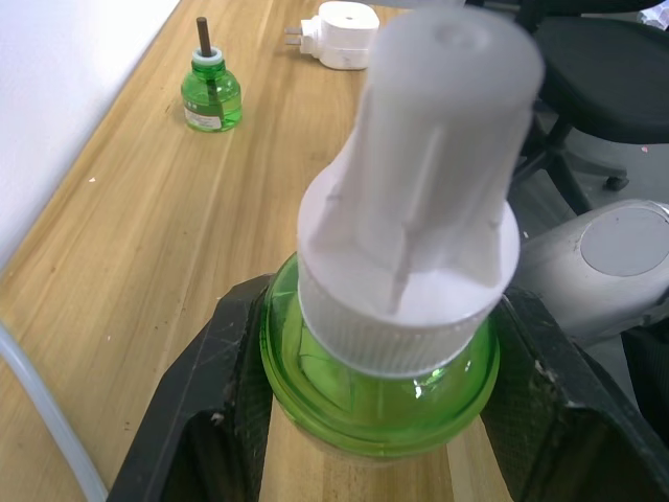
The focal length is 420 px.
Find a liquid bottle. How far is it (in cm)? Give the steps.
Position in the image: (379, 349)
Endpoints: (298, 211), (519, 251)
Apparent size = sqrt((519 - 298)^2 + (251 - 211)^2) = 225 px
Real size ≈ 3.2 cm
Depth = focal length * real size / apparent size = 420 * 3.2 / 225 = 6.0 cm
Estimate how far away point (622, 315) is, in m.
0.28
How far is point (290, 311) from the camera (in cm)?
6.9
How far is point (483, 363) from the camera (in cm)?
6.9
